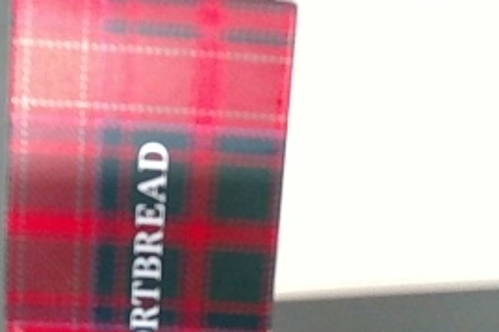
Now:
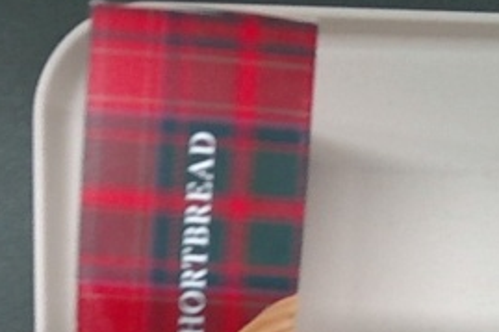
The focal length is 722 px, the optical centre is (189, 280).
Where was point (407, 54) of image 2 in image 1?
out of view
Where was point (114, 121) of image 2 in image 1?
moved
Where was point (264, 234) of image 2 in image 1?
moved
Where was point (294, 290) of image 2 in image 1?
moved
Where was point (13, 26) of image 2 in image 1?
out of view
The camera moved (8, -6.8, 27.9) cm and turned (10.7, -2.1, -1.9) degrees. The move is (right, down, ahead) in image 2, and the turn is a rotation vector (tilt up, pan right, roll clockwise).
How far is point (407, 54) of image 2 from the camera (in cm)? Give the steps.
Match in image 1: out of view, so can't triangulate
Depth by eye ≈ 23.1 cm
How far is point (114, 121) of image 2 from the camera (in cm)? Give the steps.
Match in image 1: it moved, so can't triangulate
Depth by eye ≈ 12.9 cm
